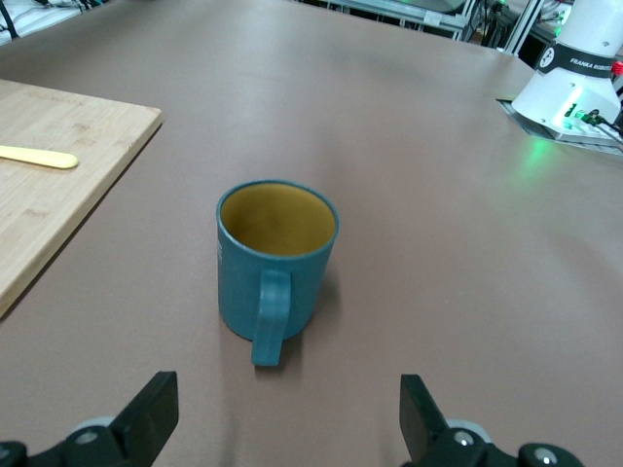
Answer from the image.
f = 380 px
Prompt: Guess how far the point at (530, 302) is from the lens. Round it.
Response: It's roughly 36 cm from the lens.

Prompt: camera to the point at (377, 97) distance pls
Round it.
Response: It's 72 cm away.

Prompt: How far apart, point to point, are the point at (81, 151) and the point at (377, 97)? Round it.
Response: They're about 52 cm apart.

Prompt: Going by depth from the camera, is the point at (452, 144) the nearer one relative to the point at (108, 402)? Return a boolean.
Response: False

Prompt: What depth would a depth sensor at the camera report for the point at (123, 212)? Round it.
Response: About 35 cm.

